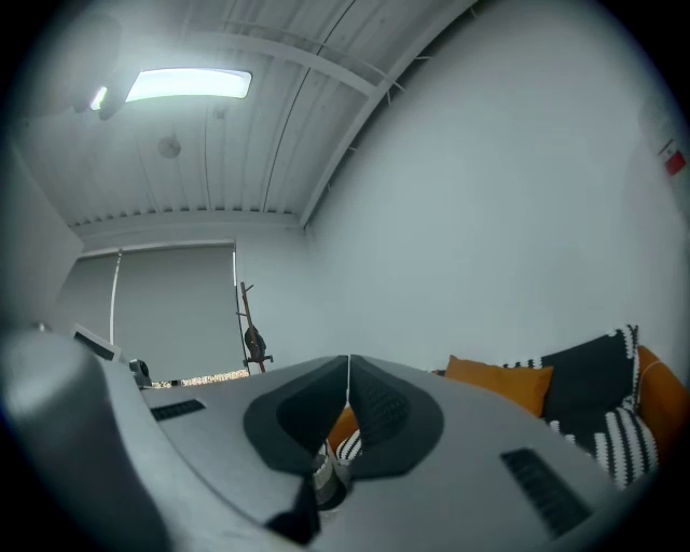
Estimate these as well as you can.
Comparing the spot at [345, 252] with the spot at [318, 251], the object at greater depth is the spot at [318, 251].
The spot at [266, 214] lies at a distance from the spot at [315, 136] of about 4.1 feet.
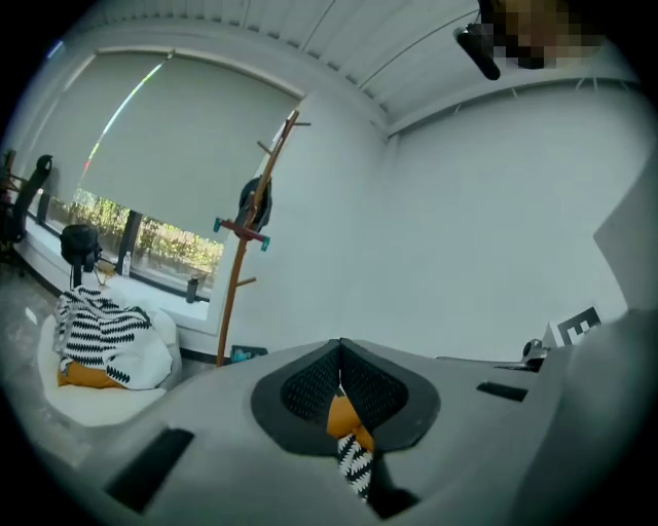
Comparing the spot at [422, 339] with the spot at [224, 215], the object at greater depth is the spot at [224, 215].
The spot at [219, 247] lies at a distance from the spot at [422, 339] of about 4.8 feet.
